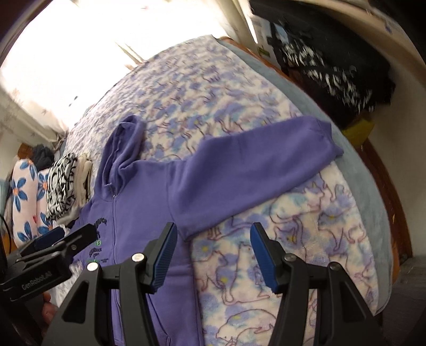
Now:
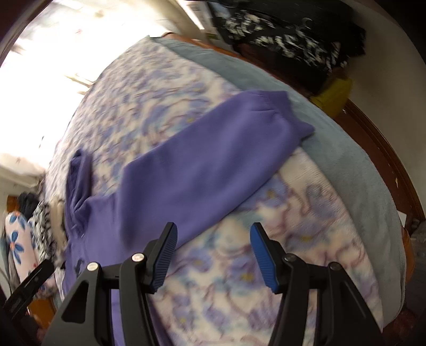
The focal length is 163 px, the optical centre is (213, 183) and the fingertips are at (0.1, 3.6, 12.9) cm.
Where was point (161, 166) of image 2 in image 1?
[237, 148]
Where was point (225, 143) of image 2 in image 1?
[290, 145]
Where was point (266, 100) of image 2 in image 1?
[319, 125]
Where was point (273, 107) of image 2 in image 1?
[323, 131]
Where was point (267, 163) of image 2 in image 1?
[315, 165]
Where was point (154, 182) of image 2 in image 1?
[228, 159]
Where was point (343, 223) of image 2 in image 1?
[354, 212]
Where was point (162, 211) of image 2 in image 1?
[229, 183]
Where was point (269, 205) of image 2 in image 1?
[312, 191]
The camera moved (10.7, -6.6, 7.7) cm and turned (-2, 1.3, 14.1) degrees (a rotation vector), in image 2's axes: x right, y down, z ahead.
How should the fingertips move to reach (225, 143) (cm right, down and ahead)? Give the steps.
In image 1: (290, 145)
Lens distortion: too large to triangulate
Estimated depth ≈ 21.8 cm
Right of the camera = (x - centre x) × depth / focal length = (225 - 213) × 21.8 / 163 = 1.6 cm
Down from the camera = (y - centre y) × depth / focal length = (143 - 183) × 21.8 / 163 = -5.3 cm
From the fingertips = (right, down, depth) - fingertips = (1.6, -5.3, 21.8) - (0.1, 3.6, 12.9) = (1.5, -8.9, 8.9) cm
If I closed now, would that point be between the fingertips? no
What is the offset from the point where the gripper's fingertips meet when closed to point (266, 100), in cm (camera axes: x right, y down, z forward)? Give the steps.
In image 1: (319, 125)
Lens distortion: too large to triangulate
Estimated depth ≈ 20.1 cm
Right of the camera ≈ 7.5 cm
Down from the camera ≈ -11.8 cm
From the fingertips = (right, down, depth) - fingertips = (7.5, -11.8, 20.1) - (0.1, 3.6, 12.9) = (7.4, -15.4, 7.2) cm
If I closed now, would that point be between the fingertips? no
